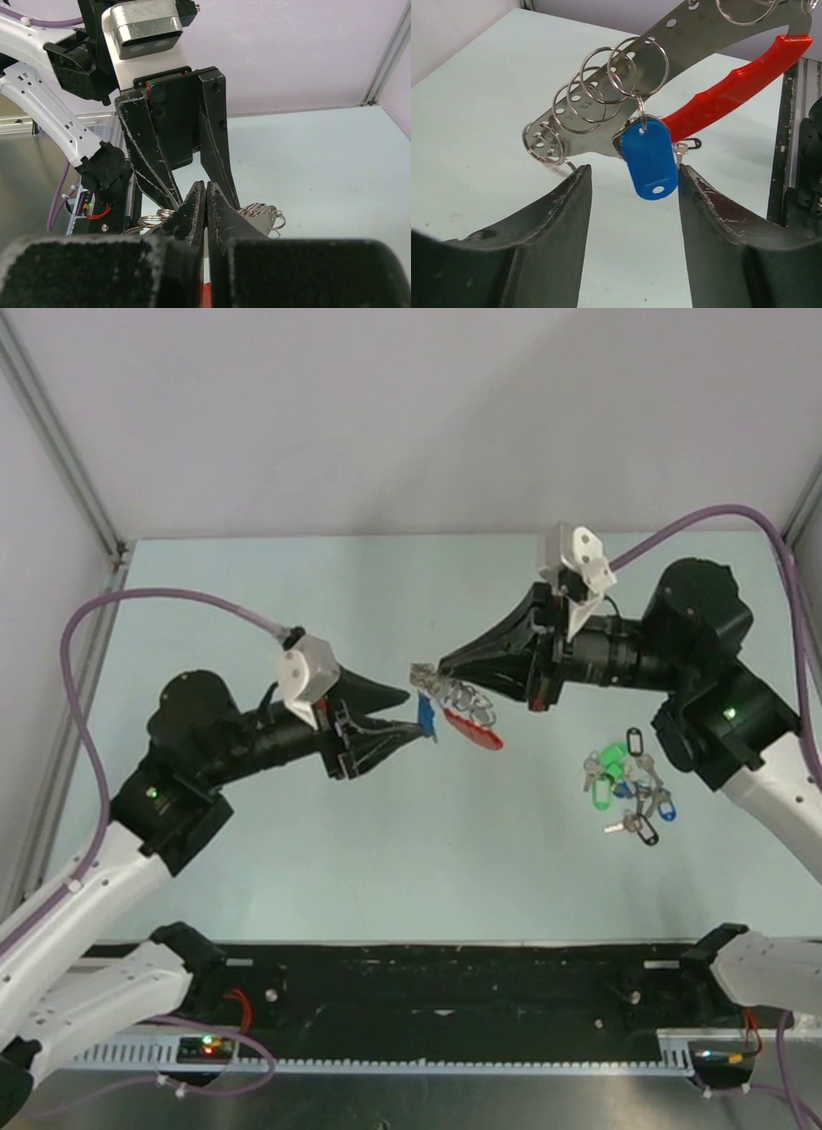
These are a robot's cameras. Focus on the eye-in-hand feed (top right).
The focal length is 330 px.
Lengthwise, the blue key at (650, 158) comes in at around 4.1 centimetres.
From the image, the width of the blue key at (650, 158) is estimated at 2.3 centimetres.
